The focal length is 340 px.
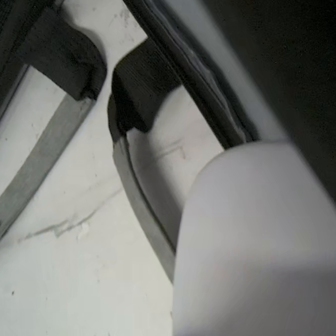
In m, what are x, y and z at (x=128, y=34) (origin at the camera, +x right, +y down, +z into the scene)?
(-0.022, -0.079, 0.234)

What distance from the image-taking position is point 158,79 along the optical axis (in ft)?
0.677

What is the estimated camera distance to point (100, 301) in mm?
204

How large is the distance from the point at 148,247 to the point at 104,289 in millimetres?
34

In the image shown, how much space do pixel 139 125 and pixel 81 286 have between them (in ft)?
0.298

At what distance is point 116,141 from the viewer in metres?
0.200

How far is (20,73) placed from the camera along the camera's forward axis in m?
0.271

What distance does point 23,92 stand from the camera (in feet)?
0.899

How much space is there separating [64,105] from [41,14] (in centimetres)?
5.8

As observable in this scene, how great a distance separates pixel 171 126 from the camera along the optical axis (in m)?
0.201

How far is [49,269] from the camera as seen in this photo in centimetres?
22.9

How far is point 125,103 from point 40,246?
97 millimetres

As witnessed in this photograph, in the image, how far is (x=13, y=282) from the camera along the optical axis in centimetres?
24.3

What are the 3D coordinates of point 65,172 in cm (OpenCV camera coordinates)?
(-5.8, 0.3, 23.8)

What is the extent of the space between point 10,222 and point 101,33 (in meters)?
0.126

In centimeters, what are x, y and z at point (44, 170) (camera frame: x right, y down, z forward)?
(-7.2, 0.2, 24.7)

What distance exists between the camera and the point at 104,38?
0.245 meters
